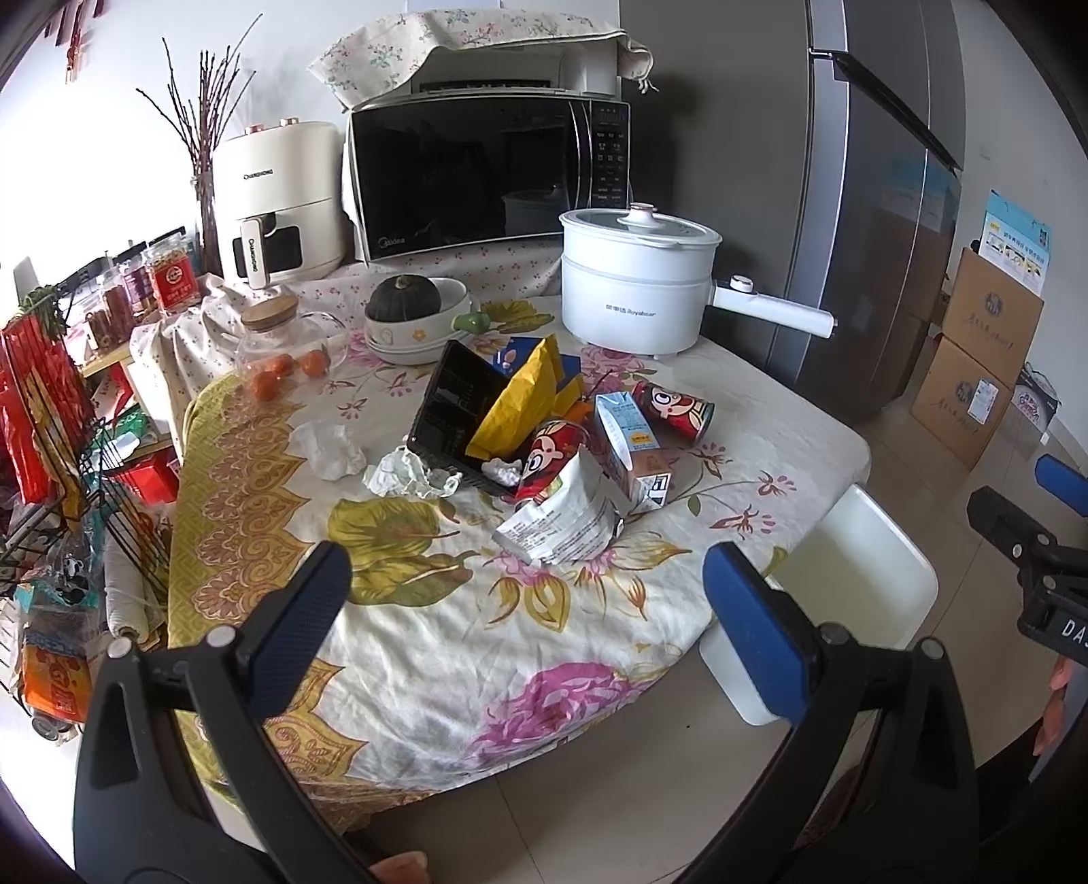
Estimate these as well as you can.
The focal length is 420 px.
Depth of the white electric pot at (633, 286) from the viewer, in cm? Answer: It's about 49.1cm away.
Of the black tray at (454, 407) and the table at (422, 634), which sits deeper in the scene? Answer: Probably the black tray.
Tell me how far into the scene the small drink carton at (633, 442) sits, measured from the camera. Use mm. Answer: 347mm, roughly.
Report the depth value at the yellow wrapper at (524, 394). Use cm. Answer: Looks like 35.7cm.
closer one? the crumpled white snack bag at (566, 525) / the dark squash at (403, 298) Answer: The crumpled white snack bag, by the look of it.
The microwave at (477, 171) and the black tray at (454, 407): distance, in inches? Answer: The distance is about 16.2in.
